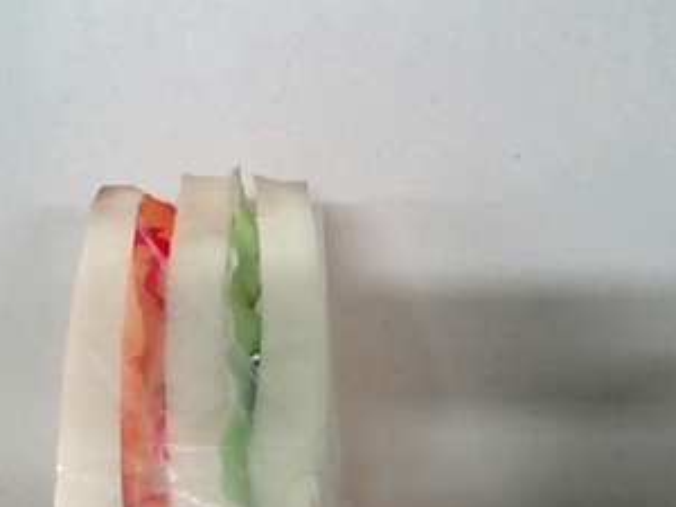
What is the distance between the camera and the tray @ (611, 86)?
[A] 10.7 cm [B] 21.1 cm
B
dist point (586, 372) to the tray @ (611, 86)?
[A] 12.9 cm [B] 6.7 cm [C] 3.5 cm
B
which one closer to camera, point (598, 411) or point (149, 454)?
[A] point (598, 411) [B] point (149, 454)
B
